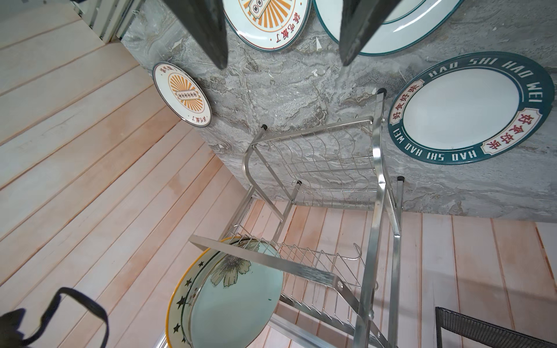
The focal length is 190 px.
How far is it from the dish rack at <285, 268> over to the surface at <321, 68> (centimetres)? About 33.3 centimetres.
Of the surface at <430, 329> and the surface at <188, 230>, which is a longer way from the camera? The surface at <188, 230>.
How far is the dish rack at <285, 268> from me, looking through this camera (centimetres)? About 21.7 centimetres.
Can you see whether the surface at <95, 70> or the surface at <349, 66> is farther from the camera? The surface at <95, 70>.
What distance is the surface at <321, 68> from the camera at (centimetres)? About 37.3 centimetres.
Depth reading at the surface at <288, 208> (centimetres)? About 60.6 centimetres.
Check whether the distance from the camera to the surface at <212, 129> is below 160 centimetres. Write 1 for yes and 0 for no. 1
